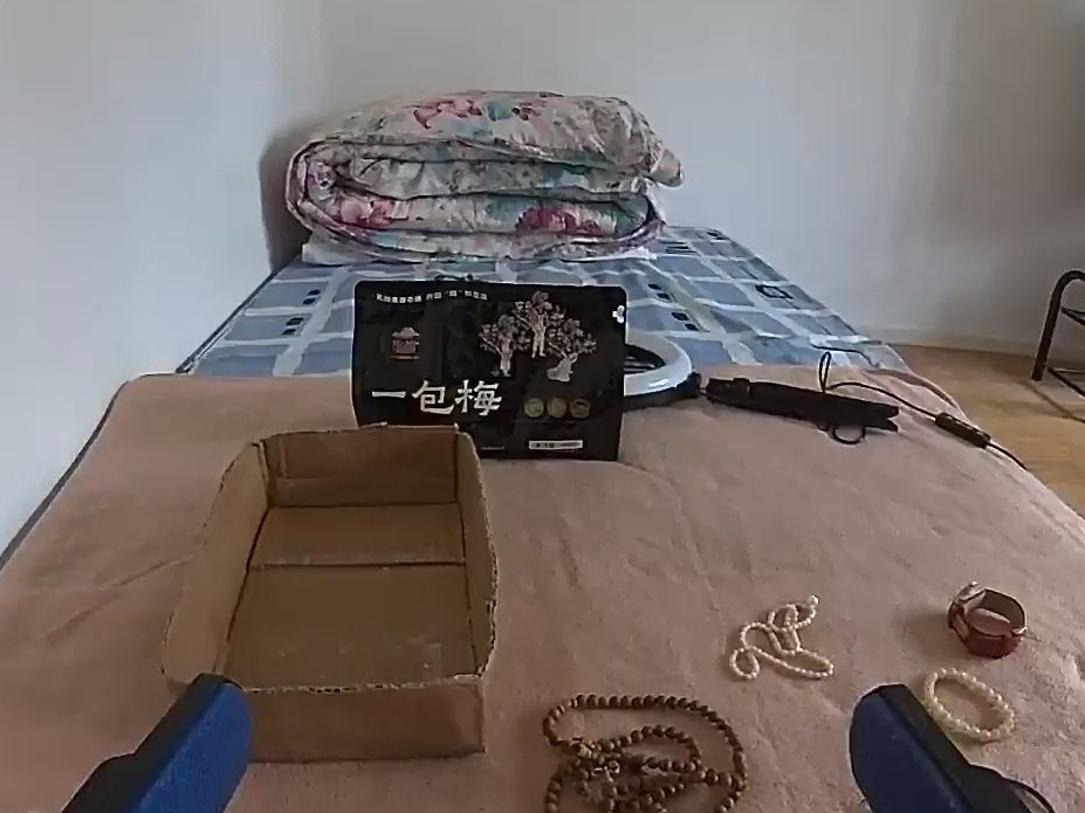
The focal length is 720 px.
how long is the black snack bag actually, not in the image
Use metres.
About 0.233 meters
How wide should I open the fingers to get around the black snack bag, in metres?
About 0.149 meters
Estimate depth: the cardboard box @ (337, 588). Use metres.
About 0.461 meters
How far into the scene is the clothes rack @ (1078, 277), counting from the camera, in metres?
About 1.614 meters
